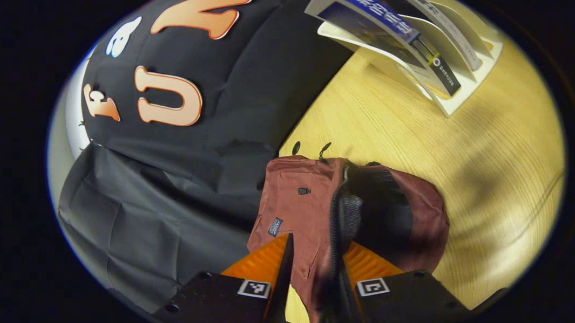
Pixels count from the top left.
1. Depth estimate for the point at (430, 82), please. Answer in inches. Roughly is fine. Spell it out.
seven inches
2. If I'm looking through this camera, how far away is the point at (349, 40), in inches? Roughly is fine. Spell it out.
seven inches
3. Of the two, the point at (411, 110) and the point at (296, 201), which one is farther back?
the point at (296, 201)
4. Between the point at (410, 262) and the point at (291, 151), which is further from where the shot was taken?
the point at (291, 151)
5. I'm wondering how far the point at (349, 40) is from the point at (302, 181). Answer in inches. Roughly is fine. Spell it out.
eleven inches
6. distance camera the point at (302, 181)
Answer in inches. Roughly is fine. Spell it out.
thirteen inches
